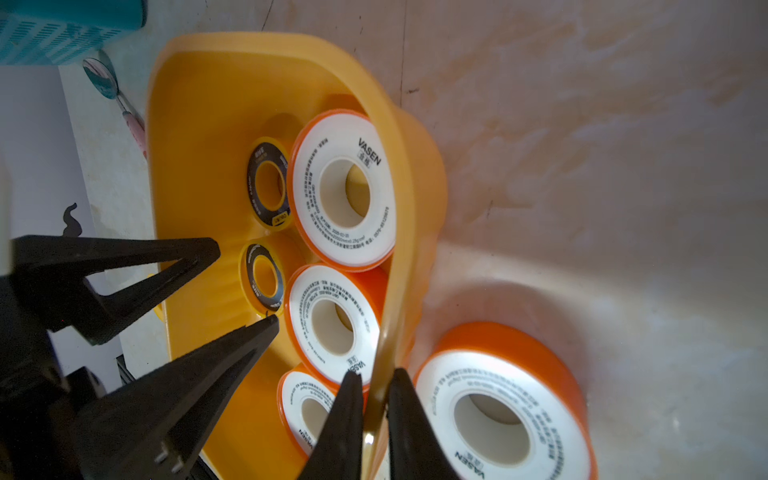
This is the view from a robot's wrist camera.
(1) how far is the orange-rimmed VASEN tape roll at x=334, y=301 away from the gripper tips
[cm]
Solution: 6.2 cm
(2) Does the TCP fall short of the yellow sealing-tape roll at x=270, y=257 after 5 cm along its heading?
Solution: Yes
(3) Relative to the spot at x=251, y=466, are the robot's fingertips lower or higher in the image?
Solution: Higher
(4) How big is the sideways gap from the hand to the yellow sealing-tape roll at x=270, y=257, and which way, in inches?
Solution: Left: 2.9 in
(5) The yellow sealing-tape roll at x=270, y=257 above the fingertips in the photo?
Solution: Yes
